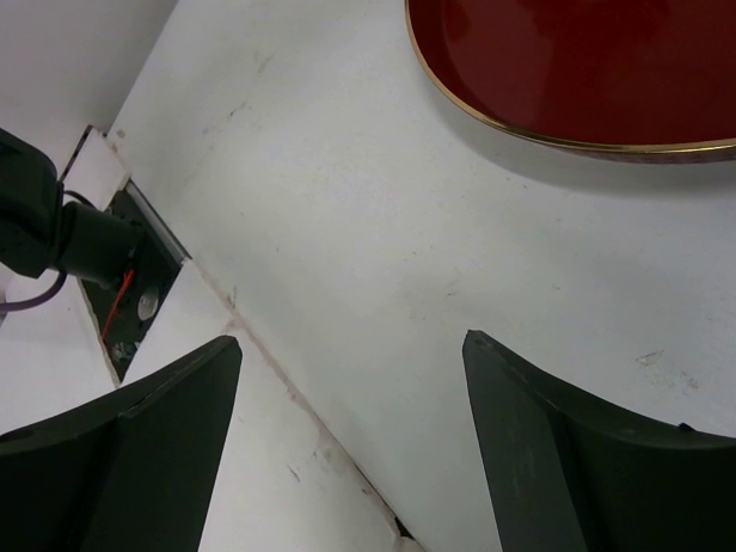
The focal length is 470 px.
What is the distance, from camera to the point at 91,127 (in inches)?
25.27

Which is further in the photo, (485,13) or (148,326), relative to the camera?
(148,326)

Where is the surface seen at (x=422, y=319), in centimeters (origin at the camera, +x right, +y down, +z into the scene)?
(2.6, 2.1, 22.8)

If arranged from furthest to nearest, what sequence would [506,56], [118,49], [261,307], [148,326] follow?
[118,49], [148,326], [261,307], [506,56]

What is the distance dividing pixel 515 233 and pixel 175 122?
0.40 meters

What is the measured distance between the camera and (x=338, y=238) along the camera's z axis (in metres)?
0.28

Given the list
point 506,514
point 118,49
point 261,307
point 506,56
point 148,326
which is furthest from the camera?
point 118,49

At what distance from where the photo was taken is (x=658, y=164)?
7.02 inches

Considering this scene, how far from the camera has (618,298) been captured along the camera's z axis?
0.18 m

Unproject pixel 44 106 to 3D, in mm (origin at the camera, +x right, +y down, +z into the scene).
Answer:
(-419, -219, 603)

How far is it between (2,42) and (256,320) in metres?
0.53

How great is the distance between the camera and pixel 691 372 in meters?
0.16

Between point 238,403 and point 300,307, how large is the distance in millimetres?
72

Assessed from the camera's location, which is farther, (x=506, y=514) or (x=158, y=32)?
(x=158, y=32)

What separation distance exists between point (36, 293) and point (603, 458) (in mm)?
699

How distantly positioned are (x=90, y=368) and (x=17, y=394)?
18.5 centimetres

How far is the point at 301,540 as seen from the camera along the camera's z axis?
23.1 cm

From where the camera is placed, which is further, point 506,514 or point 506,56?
point 506,56

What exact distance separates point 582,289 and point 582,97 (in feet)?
0.28

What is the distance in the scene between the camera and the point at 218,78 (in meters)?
0.45

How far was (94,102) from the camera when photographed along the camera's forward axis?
0.63m

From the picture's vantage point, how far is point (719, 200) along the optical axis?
0.17 metres

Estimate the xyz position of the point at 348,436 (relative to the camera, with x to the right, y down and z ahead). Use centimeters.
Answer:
(-1.0, 8.1, 23.5)
